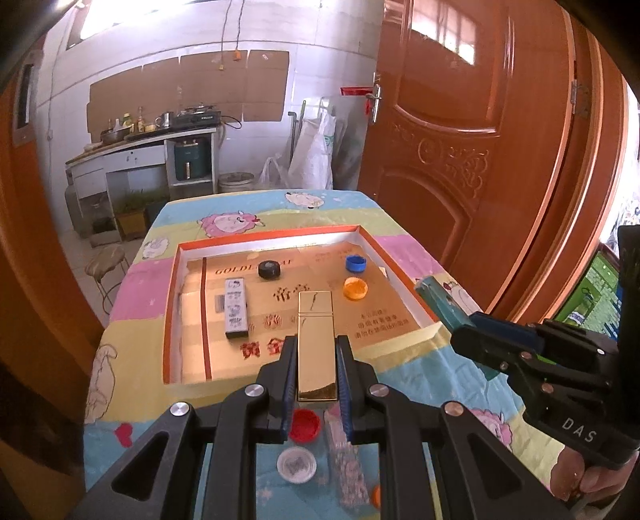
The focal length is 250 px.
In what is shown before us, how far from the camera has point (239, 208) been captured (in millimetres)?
501

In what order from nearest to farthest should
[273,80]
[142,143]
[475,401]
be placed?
1. [475,401]
2. [142,143]
3. [273,80]

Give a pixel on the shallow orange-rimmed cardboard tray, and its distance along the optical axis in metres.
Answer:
(170,305), 0.238 metres

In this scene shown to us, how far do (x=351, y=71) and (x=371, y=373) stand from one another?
7.773 feet

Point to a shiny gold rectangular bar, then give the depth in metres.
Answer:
(315, 339), 0.114 metres

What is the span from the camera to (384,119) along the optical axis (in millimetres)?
820

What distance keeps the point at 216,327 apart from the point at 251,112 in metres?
1.980

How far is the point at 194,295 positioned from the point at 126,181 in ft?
6.217

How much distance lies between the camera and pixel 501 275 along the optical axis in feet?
1.638

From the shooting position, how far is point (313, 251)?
386 millimetres

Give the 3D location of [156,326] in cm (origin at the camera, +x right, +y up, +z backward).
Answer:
(-18.9, -5.4, -23.9)

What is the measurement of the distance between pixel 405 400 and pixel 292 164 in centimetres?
169.4

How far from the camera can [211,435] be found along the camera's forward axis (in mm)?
63

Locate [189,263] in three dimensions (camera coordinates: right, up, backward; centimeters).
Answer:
(-19.3, 2.5, -33.3)

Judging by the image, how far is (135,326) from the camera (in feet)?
0.756

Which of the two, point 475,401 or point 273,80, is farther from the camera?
point 273,80

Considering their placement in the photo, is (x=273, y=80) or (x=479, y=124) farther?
(x=273, y=80)

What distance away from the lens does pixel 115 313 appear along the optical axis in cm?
23.9

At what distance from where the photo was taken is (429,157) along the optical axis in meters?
0.662
